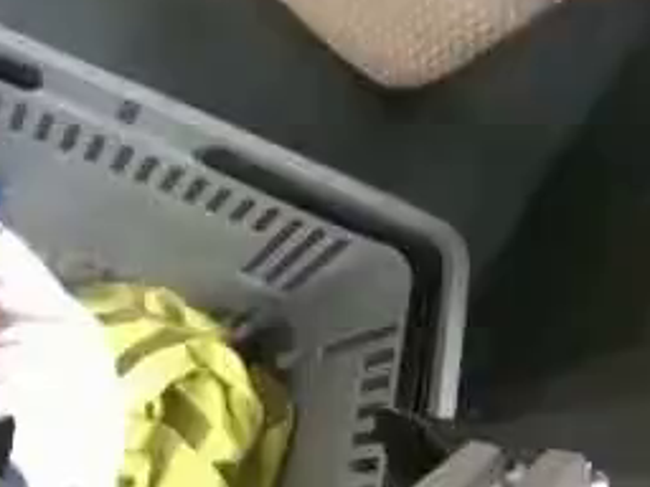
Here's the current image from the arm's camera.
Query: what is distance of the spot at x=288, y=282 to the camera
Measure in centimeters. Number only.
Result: 55.7
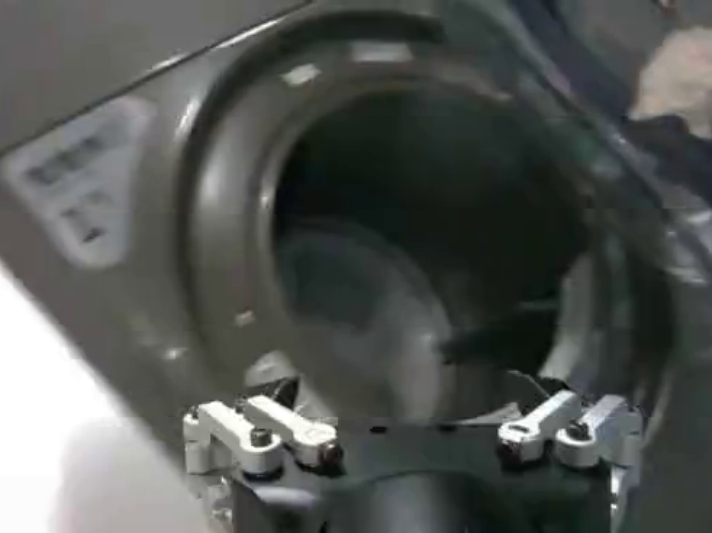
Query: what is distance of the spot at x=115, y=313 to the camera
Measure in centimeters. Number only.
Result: 38.5
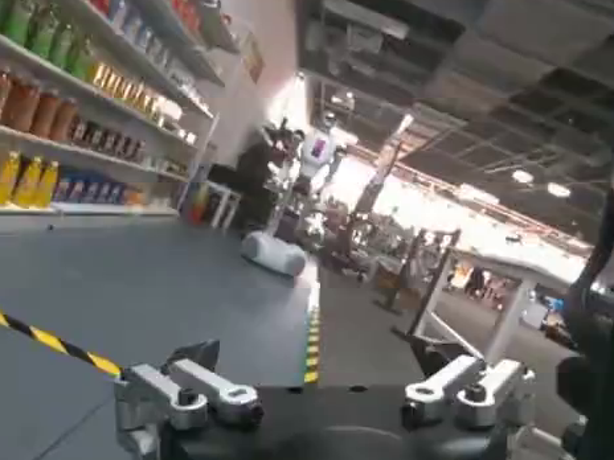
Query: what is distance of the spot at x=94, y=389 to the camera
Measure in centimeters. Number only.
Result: 104.4
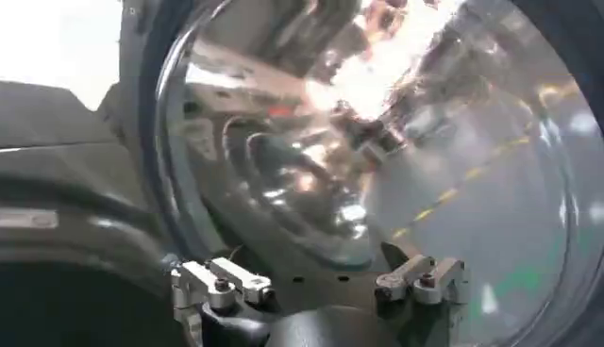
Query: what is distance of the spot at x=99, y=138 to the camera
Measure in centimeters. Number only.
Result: 50.3
